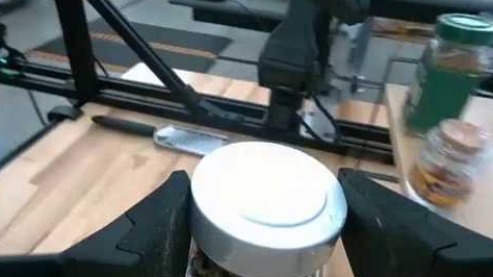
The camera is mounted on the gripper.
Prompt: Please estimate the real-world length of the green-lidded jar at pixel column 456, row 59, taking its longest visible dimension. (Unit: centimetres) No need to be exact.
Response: 11 cm.

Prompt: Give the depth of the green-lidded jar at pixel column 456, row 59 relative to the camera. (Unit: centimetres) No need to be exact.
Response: 27 cm.

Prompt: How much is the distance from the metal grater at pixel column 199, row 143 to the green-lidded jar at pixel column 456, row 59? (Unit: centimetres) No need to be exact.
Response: 36 cm.

